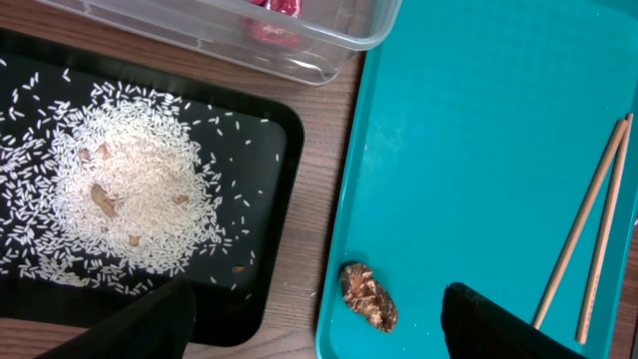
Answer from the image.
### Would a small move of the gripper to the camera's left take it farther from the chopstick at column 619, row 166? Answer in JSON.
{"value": "yes"}

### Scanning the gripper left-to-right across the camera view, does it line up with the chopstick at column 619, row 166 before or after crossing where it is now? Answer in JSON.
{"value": "after"}

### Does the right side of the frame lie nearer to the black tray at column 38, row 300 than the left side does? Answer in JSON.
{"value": "no"}

